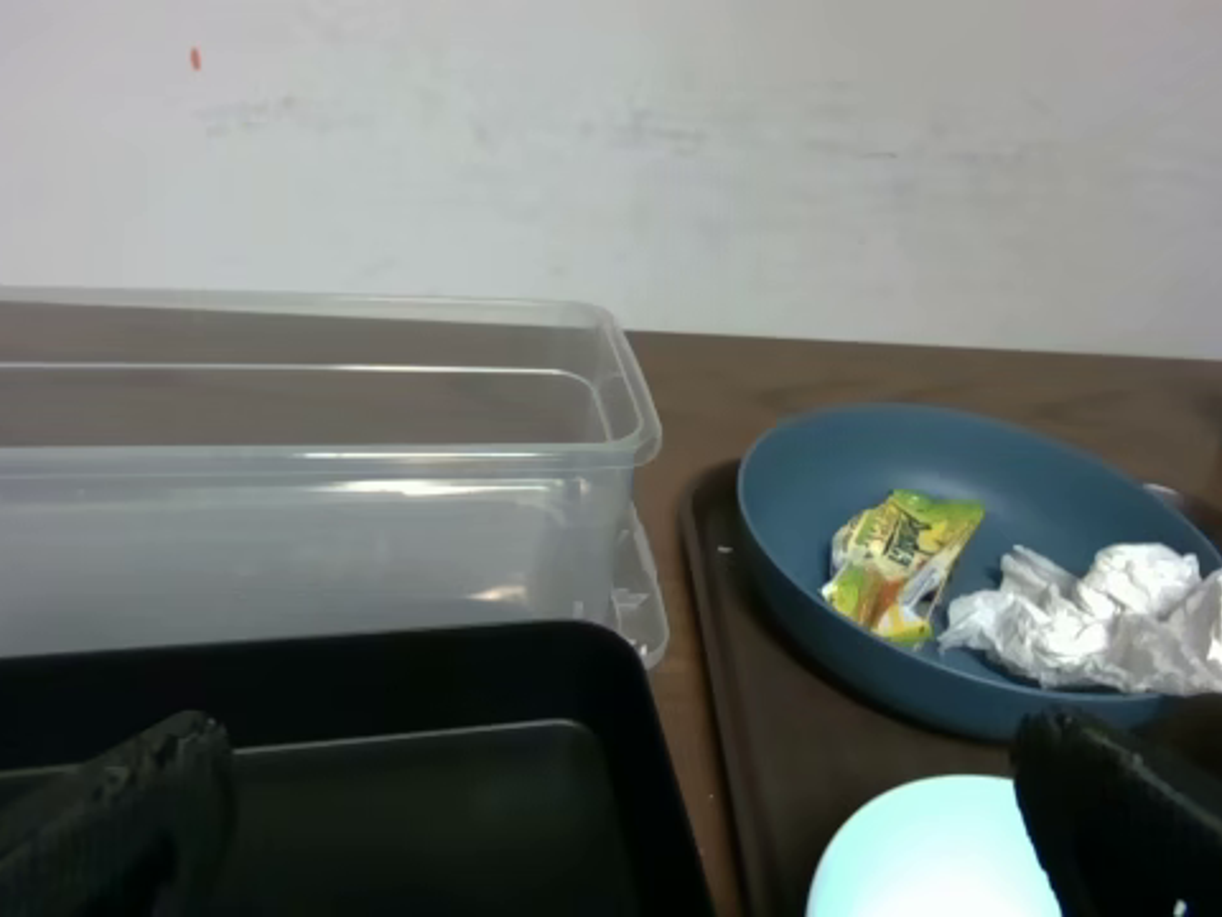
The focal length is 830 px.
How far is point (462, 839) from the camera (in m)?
0.260
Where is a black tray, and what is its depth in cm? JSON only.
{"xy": [456, 780], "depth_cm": 27.7}
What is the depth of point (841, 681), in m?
0.321
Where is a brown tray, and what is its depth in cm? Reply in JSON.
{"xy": [821, 750], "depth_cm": 30.2}
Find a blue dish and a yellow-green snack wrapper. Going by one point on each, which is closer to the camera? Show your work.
Blue dish: pixel (849, 454), depth ~ 42.3 cm
Yellow-green snack wrapper: pixel (899, 543), depth ~ 38.3 cm
Depths: 38.3 < 42.3
Closer to the camera: yellow-green snack wrapper
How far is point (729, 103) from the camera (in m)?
0.532
